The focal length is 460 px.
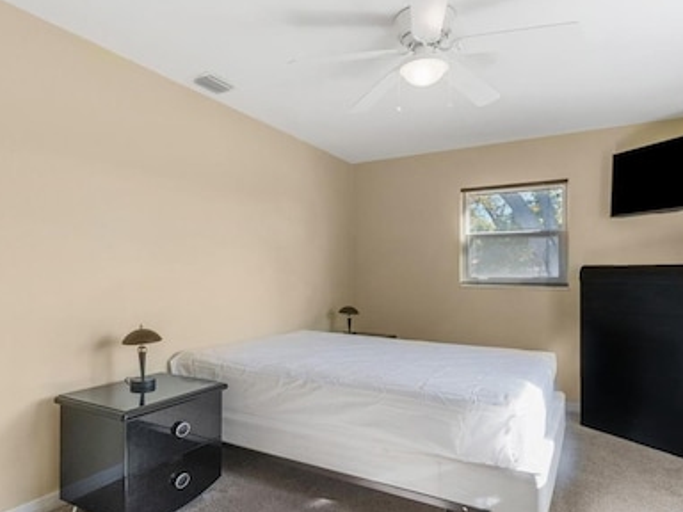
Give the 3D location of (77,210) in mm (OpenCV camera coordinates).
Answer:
(-1431, -243, 2392)

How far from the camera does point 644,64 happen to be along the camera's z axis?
9.69 ft

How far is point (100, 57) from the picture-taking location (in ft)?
8.36

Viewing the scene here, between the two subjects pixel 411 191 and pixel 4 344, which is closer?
pixel 4 344

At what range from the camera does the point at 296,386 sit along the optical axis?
248 centimetres

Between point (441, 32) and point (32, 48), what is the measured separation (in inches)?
78.9

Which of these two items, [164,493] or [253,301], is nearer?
[164,493]

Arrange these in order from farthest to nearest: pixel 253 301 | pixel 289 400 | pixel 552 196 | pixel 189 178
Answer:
1. pixel 552 196
2. pixel 253 301
3. pixel 189 178
4. pixel 289 400

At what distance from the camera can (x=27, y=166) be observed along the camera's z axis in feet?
7.12

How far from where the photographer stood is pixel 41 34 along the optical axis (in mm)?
2261

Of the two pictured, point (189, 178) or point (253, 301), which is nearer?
point (189, 178)

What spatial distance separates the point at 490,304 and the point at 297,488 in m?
2.68

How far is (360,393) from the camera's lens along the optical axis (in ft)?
7.57

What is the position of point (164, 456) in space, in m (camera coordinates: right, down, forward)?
(-0.86, 0.97, 2.14)

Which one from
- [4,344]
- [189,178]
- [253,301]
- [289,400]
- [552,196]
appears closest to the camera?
[4,344]

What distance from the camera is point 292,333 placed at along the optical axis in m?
4.02

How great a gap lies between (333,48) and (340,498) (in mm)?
2468

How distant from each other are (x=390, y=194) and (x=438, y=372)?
2.90 metres

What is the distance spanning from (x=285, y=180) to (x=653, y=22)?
272 centimetres

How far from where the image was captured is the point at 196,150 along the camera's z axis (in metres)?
3.20

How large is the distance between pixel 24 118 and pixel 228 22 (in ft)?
3.66

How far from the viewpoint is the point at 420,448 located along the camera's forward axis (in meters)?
2.14

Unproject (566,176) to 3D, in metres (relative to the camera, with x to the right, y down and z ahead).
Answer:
(1.94, -0.68, 4.30)
